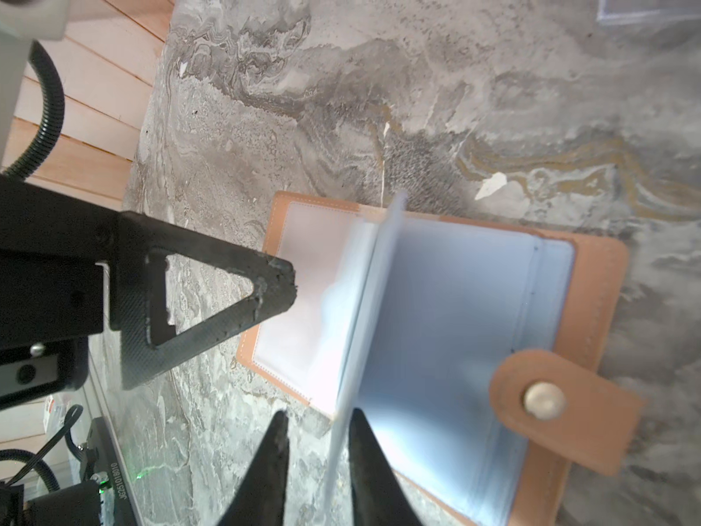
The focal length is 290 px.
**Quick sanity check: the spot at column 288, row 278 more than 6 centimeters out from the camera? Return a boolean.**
true

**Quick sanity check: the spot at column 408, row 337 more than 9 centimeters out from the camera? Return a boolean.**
true

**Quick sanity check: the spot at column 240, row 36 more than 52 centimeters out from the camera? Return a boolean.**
false

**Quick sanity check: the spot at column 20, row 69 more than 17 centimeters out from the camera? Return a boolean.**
false

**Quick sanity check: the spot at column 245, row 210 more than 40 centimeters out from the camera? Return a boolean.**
false

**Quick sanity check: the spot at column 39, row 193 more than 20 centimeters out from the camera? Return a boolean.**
false

